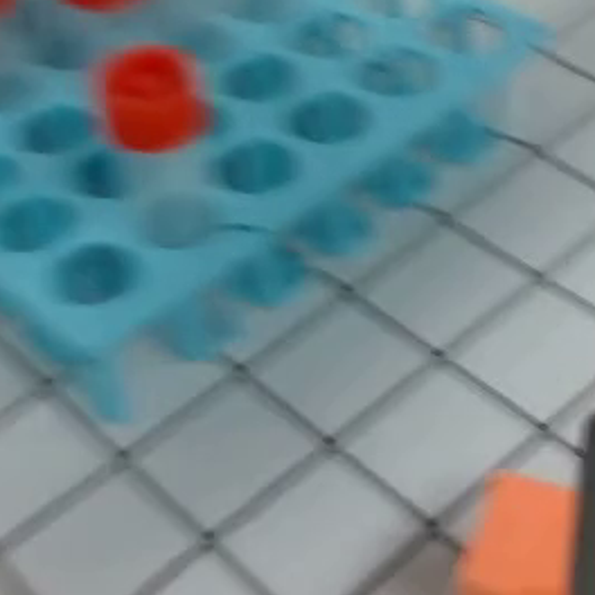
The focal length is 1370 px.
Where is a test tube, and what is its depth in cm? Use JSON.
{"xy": [154, 104], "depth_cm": 37.2}
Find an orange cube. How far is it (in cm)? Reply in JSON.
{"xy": [514, 573], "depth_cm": 33.0}
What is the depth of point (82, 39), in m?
0.487
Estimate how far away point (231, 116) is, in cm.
46.0
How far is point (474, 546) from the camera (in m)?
0.339
